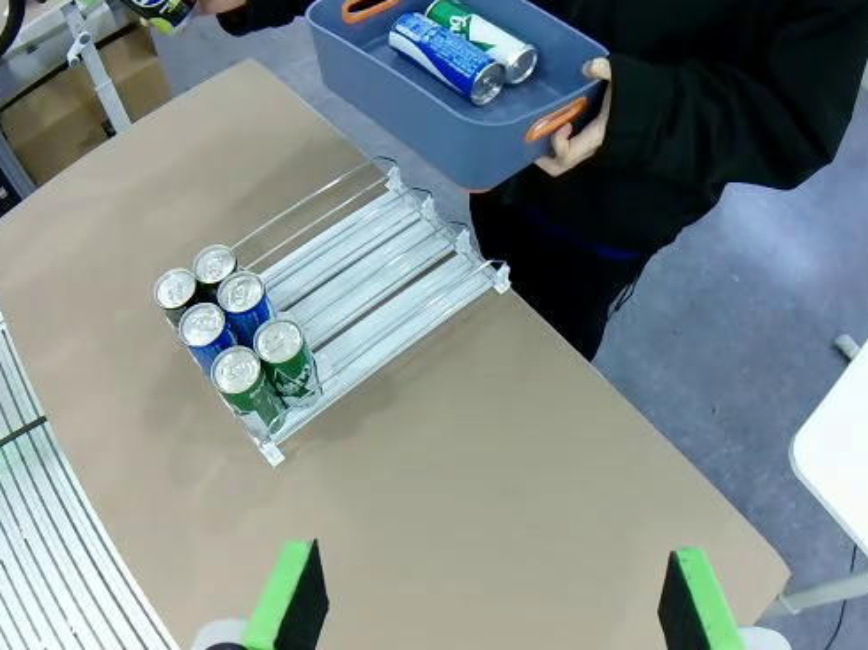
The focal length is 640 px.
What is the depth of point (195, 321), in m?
0.622
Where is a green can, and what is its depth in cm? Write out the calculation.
Position in the image: (280, 344)
Endpoints: (266, 374), (311, 353)
Apparent size = √((311 − 266)² + (374 − 353)²) = 50 px
True size ≈ 5.2 cm
Distance = focal length × true size ÷ apparent size = 640 × 5.2 ÷ 50 = 66.6 cm
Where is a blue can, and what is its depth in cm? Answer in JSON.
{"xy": [445, 55], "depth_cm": 58.6}
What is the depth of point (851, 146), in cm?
231.8
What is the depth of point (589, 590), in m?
0.676
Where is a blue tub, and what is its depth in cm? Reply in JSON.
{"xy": [477, 144], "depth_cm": 53.4}
